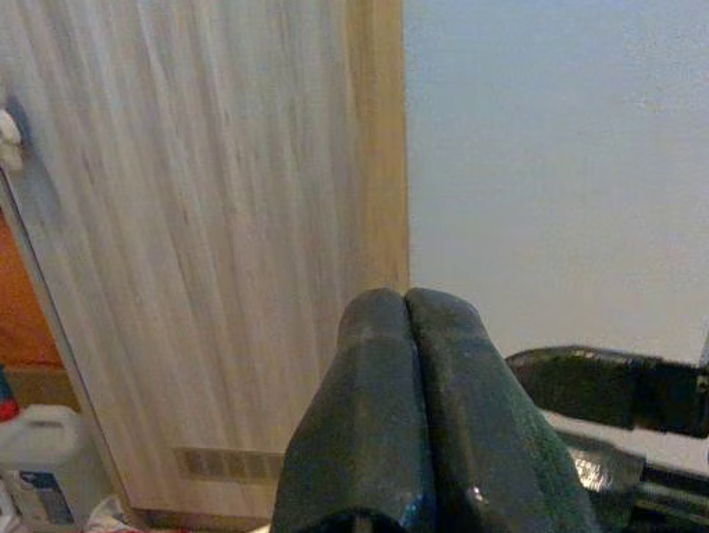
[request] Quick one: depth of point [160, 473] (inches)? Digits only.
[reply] 37.9
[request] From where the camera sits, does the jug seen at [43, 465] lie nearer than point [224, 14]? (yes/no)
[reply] no
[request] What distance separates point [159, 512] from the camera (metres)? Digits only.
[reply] 1.015
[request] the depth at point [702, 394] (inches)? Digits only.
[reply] 6.5
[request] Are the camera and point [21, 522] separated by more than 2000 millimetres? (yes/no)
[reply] no
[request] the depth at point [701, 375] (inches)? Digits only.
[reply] 6.5
